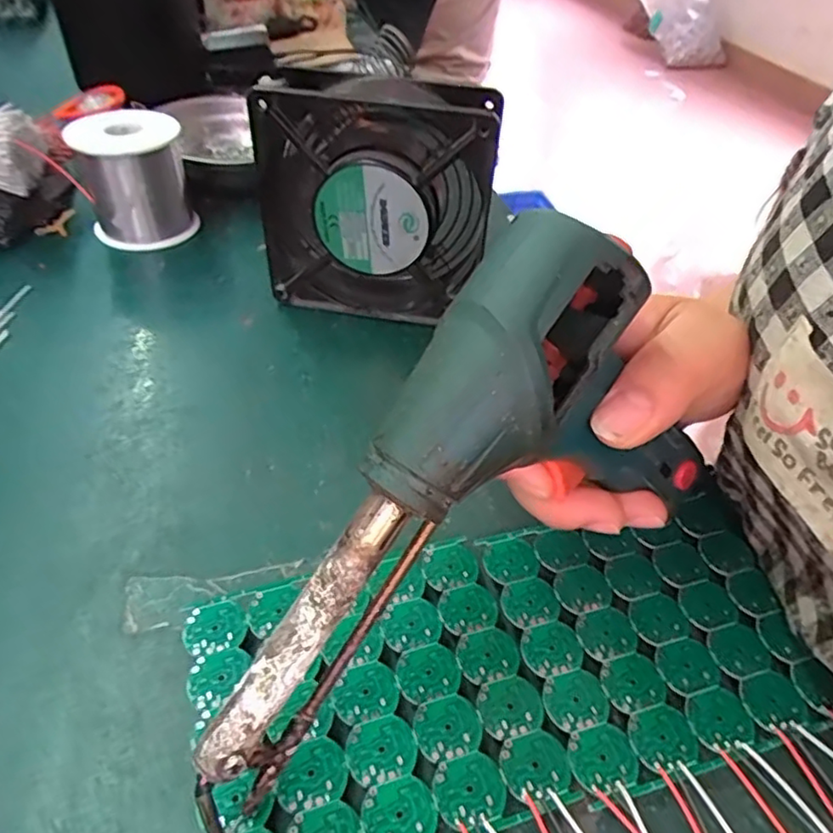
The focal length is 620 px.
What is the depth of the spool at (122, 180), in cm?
40.1
